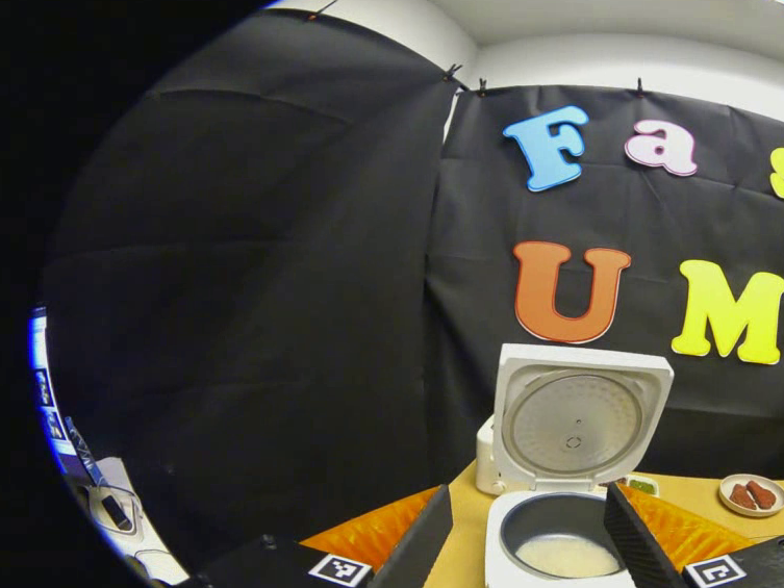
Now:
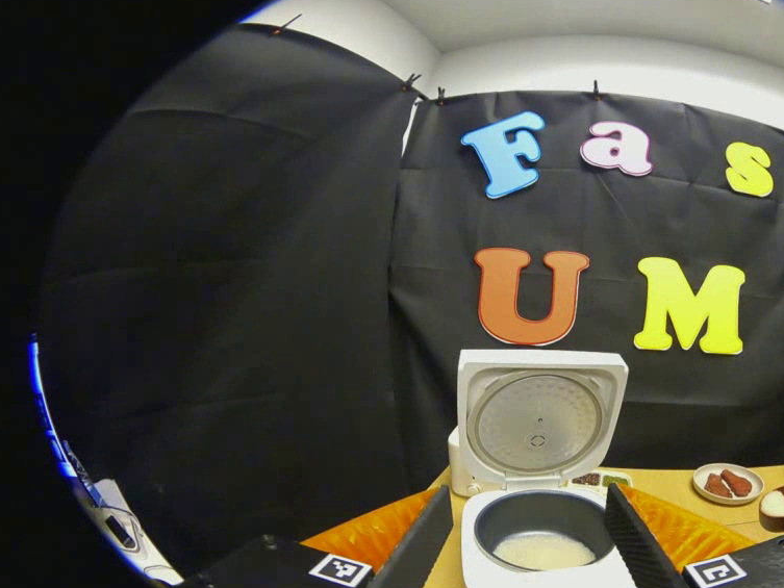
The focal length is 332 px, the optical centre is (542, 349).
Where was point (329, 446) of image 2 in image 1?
[352, 435]
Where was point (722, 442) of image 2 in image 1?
[752, 454]
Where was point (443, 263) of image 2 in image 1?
[481, 255]
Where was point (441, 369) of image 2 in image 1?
[474, 363]
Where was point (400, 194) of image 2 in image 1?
[440, 182]
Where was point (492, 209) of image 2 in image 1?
[533, 202]
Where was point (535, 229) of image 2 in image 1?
[577, 225]
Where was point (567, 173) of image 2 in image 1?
[612, 169]
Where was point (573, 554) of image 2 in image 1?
[596, 560]
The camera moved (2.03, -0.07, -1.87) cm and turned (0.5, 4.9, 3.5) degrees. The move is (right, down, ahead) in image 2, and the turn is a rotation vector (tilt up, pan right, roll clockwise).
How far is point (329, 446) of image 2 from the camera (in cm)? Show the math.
Match in image 1: (352, 435)
Lens distortion: too large to triangulate
Depth by eye ≈ 68.7 cm
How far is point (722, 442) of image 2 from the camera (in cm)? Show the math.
Match in image 1: (752, 454)
Lens distortion: too large to triangulate
Depth by eye ≈ 86.6 cm
